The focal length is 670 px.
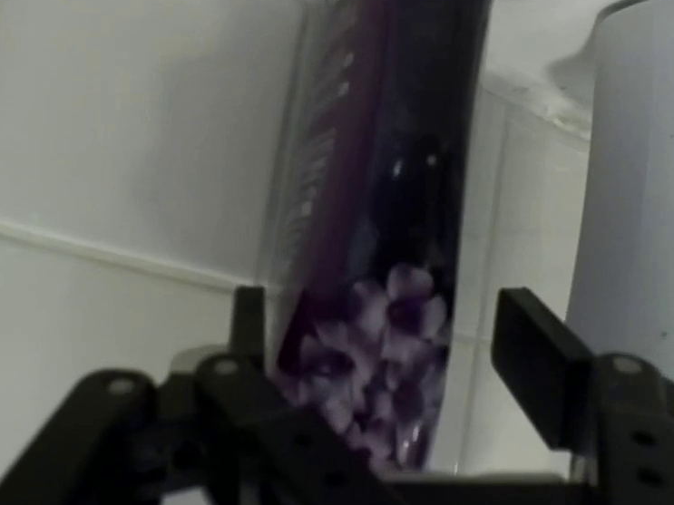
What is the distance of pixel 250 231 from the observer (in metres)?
0.229

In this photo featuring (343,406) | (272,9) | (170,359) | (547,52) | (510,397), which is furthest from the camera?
(510,397)

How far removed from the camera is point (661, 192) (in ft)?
0.682

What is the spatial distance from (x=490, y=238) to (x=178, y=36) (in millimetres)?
161

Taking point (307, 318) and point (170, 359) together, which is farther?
point (170, 359)

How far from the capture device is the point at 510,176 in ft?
1.015

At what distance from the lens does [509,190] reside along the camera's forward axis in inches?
12.17

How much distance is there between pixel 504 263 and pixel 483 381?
0.174ft

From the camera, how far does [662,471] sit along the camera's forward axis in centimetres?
9.3

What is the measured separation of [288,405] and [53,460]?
0.119 feet

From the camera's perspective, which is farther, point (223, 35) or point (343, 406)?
point (223, 35)

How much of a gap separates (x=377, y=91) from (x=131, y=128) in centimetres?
8.8

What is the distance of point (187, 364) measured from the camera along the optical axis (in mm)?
215

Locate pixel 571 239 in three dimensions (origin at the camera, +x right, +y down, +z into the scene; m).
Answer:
(0.111, -0.006, 0.334)

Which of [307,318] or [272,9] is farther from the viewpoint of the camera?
[272,9]

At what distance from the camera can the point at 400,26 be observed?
159mm

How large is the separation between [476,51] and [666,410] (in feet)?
0.305

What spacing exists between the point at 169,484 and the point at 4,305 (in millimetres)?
97

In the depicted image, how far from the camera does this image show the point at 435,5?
161 millimetres

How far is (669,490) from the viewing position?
89 millimetres

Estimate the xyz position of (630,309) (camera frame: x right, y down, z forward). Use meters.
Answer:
(0.085, 0.017, 0.205)

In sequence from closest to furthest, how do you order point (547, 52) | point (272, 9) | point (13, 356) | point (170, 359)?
point (13, 356) < point (170, 359) < point (272, 9) < point (547, 52)

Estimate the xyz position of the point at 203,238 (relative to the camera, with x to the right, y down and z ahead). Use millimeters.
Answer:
(-45, -5, 219)
